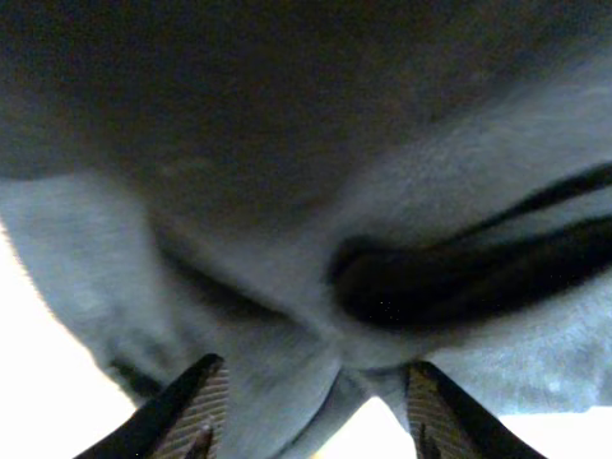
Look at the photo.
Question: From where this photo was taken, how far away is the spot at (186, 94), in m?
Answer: approximately 0.087 m

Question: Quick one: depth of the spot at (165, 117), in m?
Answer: approximately 0.091 m

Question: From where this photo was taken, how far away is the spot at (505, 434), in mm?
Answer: approximately 61 mm

